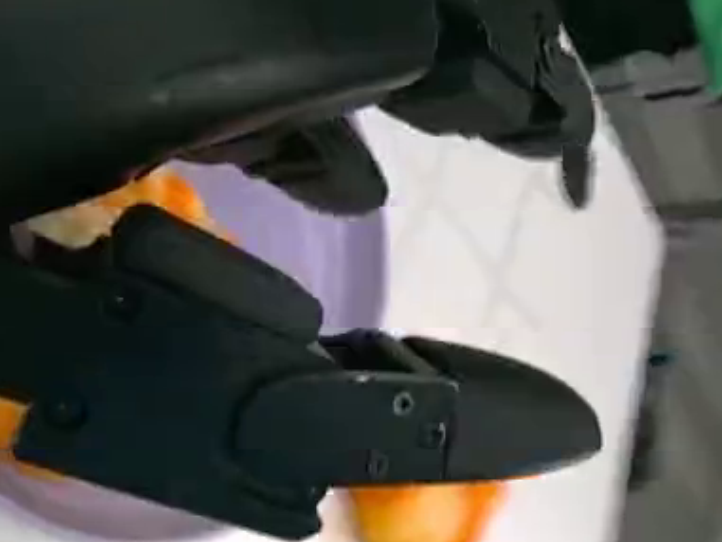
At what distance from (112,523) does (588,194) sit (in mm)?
440

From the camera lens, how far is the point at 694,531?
8.962 feet

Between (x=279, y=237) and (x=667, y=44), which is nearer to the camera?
(x=279, y=237)

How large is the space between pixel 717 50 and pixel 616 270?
0.833 ft

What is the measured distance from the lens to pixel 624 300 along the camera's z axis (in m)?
0.618

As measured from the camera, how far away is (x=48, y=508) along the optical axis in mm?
220

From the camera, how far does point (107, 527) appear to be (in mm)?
229

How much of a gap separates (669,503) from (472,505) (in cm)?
257.0

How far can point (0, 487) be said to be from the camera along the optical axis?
20.7cm

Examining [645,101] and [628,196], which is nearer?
[628,196]

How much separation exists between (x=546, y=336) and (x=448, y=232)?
0.442 feet

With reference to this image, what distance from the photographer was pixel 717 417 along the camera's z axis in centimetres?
290.9

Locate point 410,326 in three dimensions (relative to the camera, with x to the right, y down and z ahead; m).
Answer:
(0.026, 0.029, 0.389)

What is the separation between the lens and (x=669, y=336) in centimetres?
254.6

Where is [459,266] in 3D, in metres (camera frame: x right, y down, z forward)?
(0.057, -0.003, 0.427)

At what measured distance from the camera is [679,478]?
101.92 inches

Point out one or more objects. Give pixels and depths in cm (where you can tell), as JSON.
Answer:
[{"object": "plate", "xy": [349, 245], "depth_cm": 33.2}, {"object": "bread", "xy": [120, 205]}]

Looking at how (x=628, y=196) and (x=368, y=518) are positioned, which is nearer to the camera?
(x=368, y=518)
